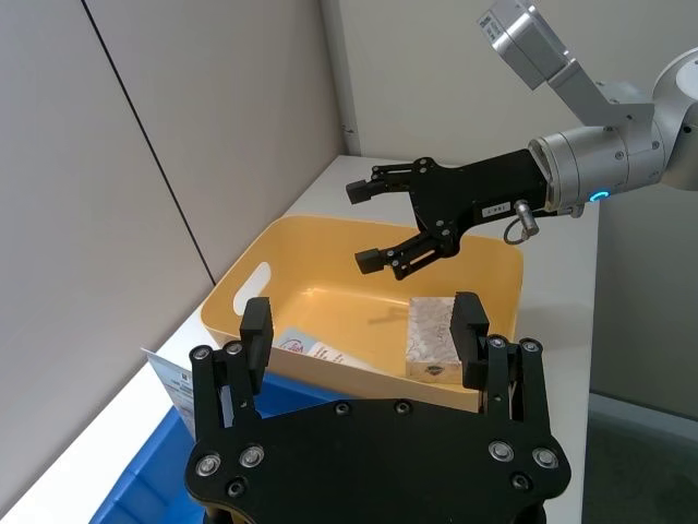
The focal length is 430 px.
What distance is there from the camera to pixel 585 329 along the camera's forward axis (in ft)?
1.798

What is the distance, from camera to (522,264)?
0.437m

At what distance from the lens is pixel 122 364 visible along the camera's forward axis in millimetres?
523

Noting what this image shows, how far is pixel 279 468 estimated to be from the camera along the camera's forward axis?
0.339 ft

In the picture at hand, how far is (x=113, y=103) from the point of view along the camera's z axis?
45.4 centimetres

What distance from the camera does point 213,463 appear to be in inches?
4.18

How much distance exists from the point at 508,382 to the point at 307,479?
7.5cm

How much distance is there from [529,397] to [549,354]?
438 millimetres

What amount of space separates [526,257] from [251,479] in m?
0.648

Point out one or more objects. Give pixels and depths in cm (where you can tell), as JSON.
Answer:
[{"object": "white tube", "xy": [317, 349]}, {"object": "basket", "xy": [256, 286]}, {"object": "flat marbled box", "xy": [431, 340], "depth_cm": 47.2}]

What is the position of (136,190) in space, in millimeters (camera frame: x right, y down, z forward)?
(-249, -84, 501)

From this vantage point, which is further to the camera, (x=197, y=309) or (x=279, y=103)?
(x=279, y=103)

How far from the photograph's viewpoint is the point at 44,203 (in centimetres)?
39.9

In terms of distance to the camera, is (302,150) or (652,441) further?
(652,441)

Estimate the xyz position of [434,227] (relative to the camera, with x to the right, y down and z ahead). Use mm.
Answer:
(60, -24, 300)

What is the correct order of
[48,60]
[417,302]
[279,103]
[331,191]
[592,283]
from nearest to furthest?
[48,60] → [417,302] → [592,283] → [279,103] → [331,191]

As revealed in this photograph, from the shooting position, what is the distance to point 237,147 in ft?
2.164

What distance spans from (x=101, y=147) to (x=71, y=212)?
0.076 meters
